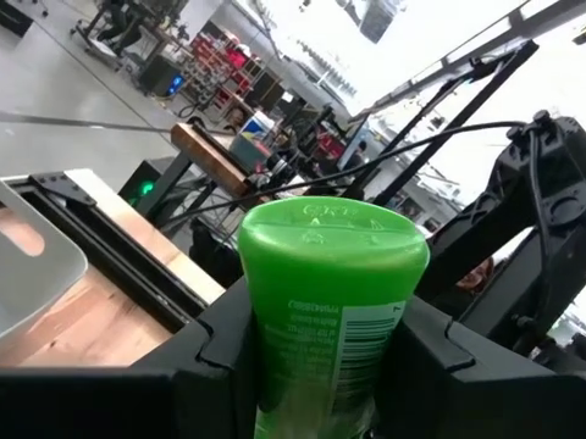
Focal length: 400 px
How much deeper does the spot at pixel (x=452, y=31) sit in the image than the spot at pixel (x=303, y=348)?
A: 86.5 inches
B: 177.3 inches
C: 60.4 inches
D: 123.8 inches
D
Can you tell if the spot at pixel (x=474, y=220) is more than 20 inches away from the camera?
A: Yes
B: No
B
Please tell me the depth of the spot at pixel (x=105, y=70) as seen from the camera.
A: 242.6 inches
B: 115.1 inches
C: 167.1 inches
C
